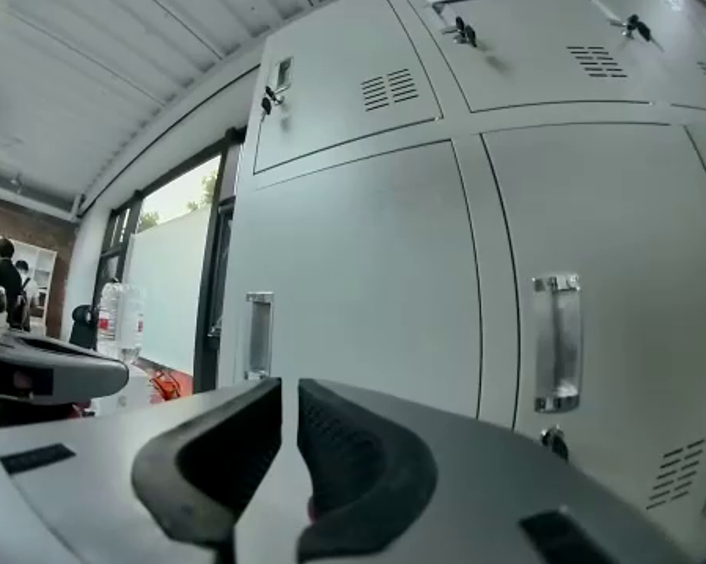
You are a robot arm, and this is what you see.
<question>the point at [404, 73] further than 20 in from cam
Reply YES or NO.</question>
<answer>NO</answer>
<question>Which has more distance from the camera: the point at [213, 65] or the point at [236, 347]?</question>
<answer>the point at [213, 65]</answer>
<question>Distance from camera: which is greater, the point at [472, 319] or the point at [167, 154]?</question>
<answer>the point at [167, 154]</answer>
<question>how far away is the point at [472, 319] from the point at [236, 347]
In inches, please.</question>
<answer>9.9 in</answer>
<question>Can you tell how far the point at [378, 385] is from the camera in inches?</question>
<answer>8.2 in</answer>
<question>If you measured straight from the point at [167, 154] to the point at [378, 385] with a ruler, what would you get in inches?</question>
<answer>94.8 in</answer>
